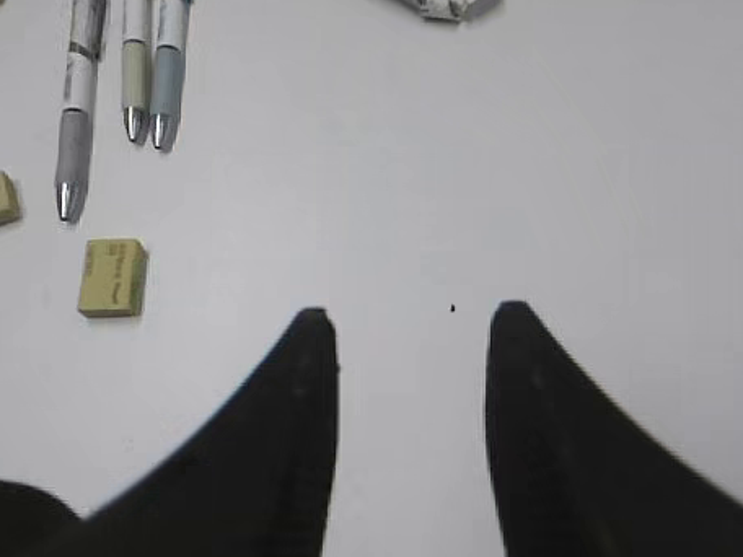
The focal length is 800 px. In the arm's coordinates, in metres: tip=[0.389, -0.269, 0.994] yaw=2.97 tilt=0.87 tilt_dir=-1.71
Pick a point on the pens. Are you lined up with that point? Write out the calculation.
Pens: at (127, 38)
Spot straight below the gripper: (426, 498)
Offset right in the picture: about -0.137 m
Offset up in the picture: about 0.204 m
Picture right, in the arm's axes = (cos(yaw), sin(yaw)) = (cos(2.97), sin(2.97)) = (-0.985, 0.171)
Picture up, in the arm's axes = (-sin(yaw), cos(yaw)) = (-0.171, -0.985)
Move = offset right * picture right + offset up * picture up = -0.137 * (-0.985, 0.171) + 0.204 * (-0.171, -0.985) = (0.100, -0.224) m
Goal = tip + move = (0.389, -0.269) + (0.100, -0.224) = (0.489, -0.493) m
Length of the move = sqrt(0.100^2 + (-0.224)^2) = 0.245 m
Lined up (within 0.02 m)? 0.245 >= 0.02, so no
